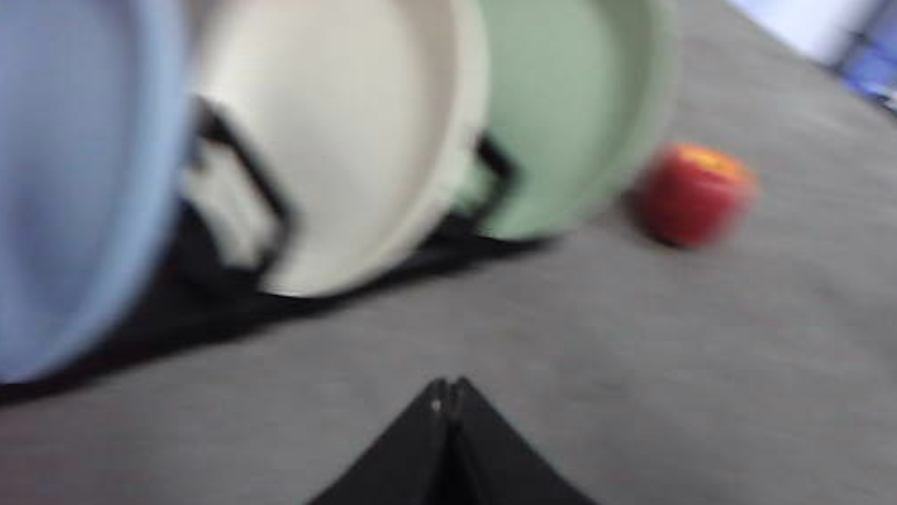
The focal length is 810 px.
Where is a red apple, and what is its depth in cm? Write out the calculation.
Pixel: (698, 188)
Edges: (664, 240), (721, 154)
Apparent span = sqrt((721 - 664)**2 + (240 - 154)**2) = 103 px
Actual span ~ 7.2 cm
Distance = focal length * actual span / apparent span = 810 * 7.2 / 103 = 56.6 cm
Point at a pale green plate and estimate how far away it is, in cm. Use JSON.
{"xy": [575, 13], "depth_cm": 51.2}
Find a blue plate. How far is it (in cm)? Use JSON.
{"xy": [56, 132], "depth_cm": 32.8}
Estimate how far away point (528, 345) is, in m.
0.488
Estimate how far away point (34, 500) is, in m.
0.336
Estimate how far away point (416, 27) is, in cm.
40.5
